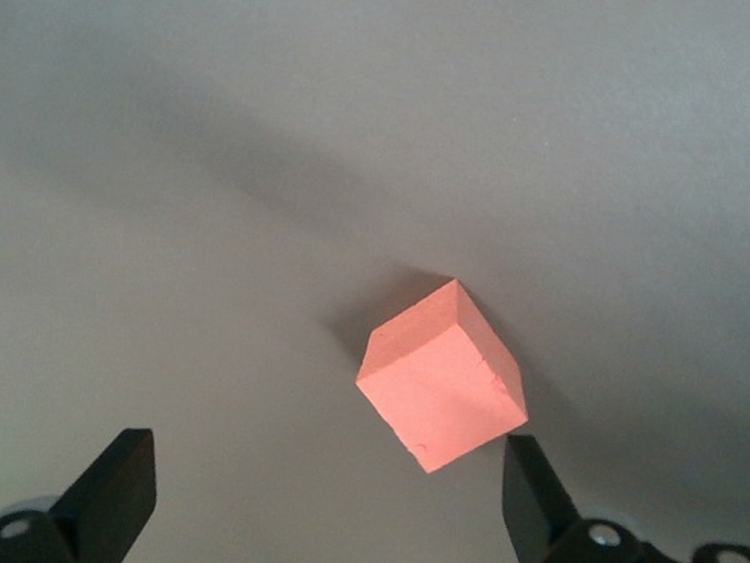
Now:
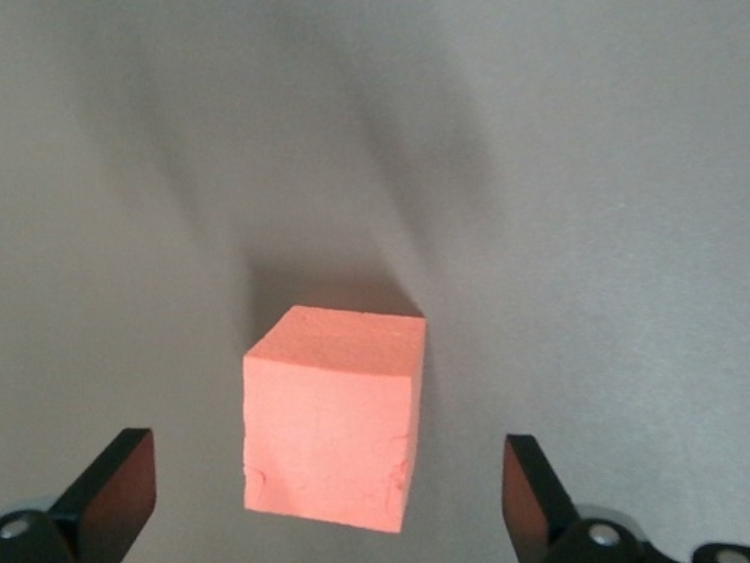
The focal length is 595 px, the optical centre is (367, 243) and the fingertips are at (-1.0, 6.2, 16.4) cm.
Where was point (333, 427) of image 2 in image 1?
[438, 386]
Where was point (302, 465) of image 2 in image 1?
[439, 422]
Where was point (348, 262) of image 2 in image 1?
[382, 281]
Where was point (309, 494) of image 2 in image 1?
[457, 436]
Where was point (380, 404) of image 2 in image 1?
[453, 352]
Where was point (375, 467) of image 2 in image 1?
[480, 391]
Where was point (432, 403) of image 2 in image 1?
[502, 326]
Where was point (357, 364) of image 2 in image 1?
[423, 339]
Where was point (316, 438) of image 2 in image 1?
[433, 399]
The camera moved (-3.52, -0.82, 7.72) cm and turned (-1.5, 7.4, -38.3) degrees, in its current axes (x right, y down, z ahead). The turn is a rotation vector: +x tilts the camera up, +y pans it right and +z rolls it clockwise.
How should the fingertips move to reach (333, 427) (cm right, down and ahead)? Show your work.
Same point in image 1: (438, 386)
Lens distortion: small
Corrected for the turn = (438, 386) rotated by (1.5, -7.4, 38.3) degrees = (268, 360)
Disparity in y = 360 − 427 = -67 px
Pixels from centre = 360 − 243 = 117 px
Depth = (focal length × move down − pixels from centre × move ahead) ÷ disparity = (595 × (-0.82) − 117 × 7.72) ÷ (-67) = (-487.9 − 903.24) ÷ (-67) = -1391.14 ÷ (-67) = 20.8 cm
Right of the camera = (x − centre x) × depth ÷ focal length = (333 − 367) × 20.8 ÷ 595 = -1.2 cm
Down from the camera = (y − centre y) × depth ÷ focal length = (427 − 243) × 20.8 ÷ 595 = 6.4 cm
Offset = (right, down, depth) − fingertips = (-1.2, 6.4, 20.8) − (-1.0, 6.2, 16.4) = (-0.2, 0.2, 4.4) cm
Between the fingers? no
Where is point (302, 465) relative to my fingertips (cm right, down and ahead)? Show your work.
Same point in image 1: (439, 422)
Lens distortion: small
Corrected for the turn = (439, 422) rotated by (1.5, -7.4, 38.3) degrees = (246, 388)
Disparity in y = 388 − 465 = -77 px
Pixels from centre = 388 − 243 = 145 px
Depth = (focal length × move down − pixels from centre × move ahead) ÷ disparity = (595 × (-0.82) − 145 × 7.72) ÷ (-77) = (-487.9 − 1119.4) ÷ (-77) = -1607.3 ÷ (-77) = 20.9 cm
Right of the camera = (x − centre x) × depth ÷ focal length = (302 − 367) × 20.9 ÷ 595 = -2.3 cm
Down from the camera = (y − centre y) × depth ÷ focal length = (465 − 243) × 20.9 ÷ 595 = 7.8 cm
Offset = (right, down, depth) − fingertips = (-2.3, 7.8, 20.9) − (-1.0, 6.2, 16.4) = (-1.3, 1.6, 4.5) cm
Between the fingers? no
